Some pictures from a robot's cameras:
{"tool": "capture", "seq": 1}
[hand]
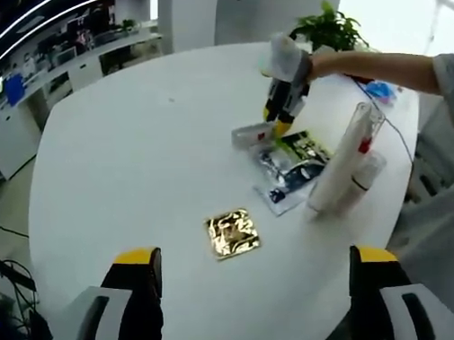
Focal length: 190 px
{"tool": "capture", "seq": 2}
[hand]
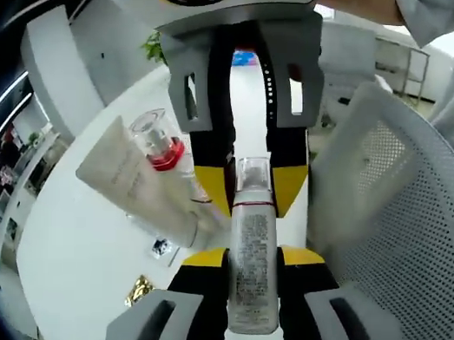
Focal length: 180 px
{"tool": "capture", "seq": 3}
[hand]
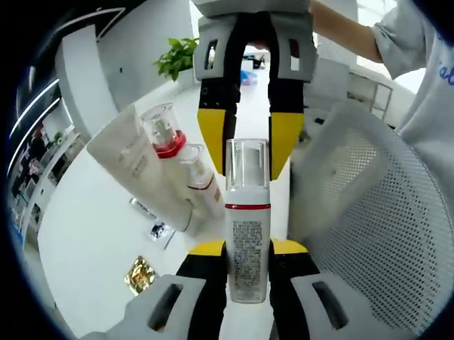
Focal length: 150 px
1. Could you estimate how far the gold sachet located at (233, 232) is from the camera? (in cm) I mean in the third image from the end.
About 24.9 cm
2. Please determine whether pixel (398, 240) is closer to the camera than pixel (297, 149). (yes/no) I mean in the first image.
Yes
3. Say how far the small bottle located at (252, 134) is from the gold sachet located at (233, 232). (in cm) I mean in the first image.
About 18.4 cm
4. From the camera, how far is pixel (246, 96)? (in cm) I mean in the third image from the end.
About 50.7 cm
